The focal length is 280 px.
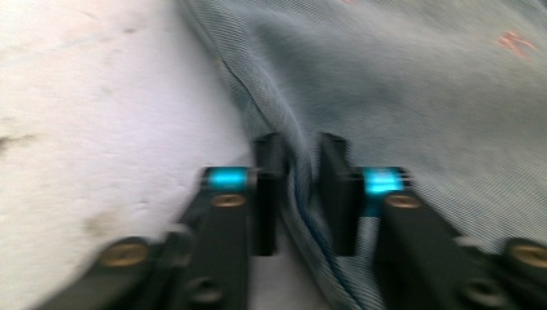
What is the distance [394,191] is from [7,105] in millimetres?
147

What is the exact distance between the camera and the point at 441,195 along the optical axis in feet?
0.333

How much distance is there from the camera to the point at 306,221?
88mm

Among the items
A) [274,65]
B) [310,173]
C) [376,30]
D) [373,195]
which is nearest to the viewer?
[373,195]

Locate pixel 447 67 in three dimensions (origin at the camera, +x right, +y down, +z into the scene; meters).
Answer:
(0.093, -0.047, 0.149)

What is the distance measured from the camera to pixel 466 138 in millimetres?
125

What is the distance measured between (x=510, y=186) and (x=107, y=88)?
17.4cm

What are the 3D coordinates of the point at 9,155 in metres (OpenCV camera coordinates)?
(-0.097, 0.000, 0.102)

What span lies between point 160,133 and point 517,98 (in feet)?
0.590

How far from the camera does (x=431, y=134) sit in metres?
0.121

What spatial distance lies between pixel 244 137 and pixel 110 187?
0.052 meters

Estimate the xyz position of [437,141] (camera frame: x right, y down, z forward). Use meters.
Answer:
(0.071, -0.006, 0.120)

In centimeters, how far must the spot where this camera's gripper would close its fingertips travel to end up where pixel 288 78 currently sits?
4.2

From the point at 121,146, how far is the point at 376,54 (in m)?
0.125

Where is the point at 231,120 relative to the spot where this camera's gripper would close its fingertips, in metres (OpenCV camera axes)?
(-0.027, -0.022, 0.003)

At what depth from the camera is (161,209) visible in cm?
10.0

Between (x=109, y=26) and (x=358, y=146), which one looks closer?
(x=358, y=146)

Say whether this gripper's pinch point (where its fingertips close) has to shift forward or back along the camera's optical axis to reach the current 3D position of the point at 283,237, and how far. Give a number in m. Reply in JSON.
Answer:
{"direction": "back", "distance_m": 0.026}

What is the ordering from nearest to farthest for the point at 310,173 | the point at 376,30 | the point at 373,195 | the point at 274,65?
the point at 373,195
the point at 310,173
the point at 274,65
the point at 376,30

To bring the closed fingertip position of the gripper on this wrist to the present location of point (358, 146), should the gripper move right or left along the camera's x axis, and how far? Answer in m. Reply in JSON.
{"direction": "right", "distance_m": 0.023}

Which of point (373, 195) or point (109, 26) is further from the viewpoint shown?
point (109, 26)

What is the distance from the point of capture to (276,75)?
0.399 feet

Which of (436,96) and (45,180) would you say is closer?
(45,180)

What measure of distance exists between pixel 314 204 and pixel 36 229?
0.300ft

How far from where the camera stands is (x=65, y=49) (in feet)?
0.424

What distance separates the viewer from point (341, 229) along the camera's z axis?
0.259 feet

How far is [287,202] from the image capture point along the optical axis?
0.292 ft
